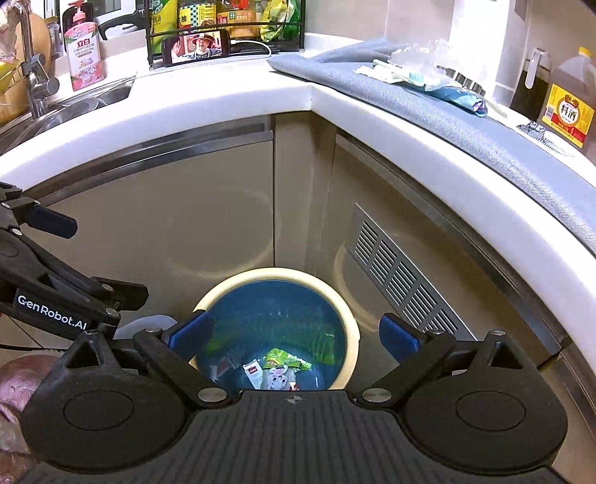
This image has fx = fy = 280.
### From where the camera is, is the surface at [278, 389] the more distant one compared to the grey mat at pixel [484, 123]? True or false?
true

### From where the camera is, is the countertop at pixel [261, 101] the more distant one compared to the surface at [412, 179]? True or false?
true

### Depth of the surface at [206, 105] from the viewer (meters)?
0.279 meters

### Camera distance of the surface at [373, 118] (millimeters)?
247 millimeters

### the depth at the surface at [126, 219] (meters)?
0.333 meters

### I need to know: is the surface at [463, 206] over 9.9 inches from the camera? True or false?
false

